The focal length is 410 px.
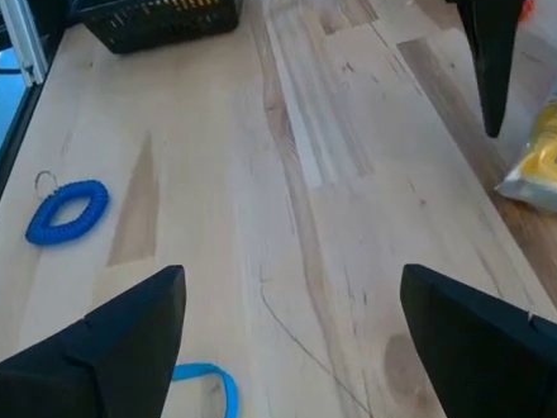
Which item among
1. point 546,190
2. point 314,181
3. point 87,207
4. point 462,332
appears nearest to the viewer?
point 462,332

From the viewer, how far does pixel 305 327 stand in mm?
192

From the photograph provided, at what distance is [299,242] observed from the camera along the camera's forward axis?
0.22 meters

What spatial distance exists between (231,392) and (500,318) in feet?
0.43

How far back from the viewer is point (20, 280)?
0.25m

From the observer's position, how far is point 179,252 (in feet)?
0.77

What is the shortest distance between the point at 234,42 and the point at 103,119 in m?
0.13

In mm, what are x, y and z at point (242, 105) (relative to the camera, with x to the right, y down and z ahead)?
(-27, -76, 302)

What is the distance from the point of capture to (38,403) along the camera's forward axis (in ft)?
0.15

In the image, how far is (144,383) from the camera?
0.08 m

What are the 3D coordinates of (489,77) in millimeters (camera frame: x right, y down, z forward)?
(99, -62, 196)

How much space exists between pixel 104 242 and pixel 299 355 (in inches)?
5.65

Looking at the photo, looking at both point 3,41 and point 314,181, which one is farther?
point 3,41

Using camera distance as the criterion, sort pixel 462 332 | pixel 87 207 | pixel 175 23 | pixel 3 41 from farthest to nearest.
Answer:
1. pixel 3 41
2. pixel 175 23
3. pixel 87 207
4. pixel 462 332

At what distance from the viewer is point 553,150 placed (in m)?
0.19

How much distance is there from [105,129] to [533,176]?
0.29 metres

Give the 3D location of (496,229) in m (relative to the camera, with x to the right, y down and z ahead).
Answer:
(0.104, 0.010, 0.199)

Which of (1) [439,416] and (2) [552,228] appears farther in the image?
(2) [552,228]

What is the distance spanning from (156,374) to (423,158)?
19.6 centimetres

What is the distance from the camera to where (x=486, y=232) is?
20.0 centimetres

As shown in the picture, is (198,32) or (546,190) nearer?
(546,190)

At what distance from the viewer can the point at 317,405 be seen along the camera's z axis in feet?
0.56

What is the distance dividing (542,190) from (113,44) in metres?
0.36
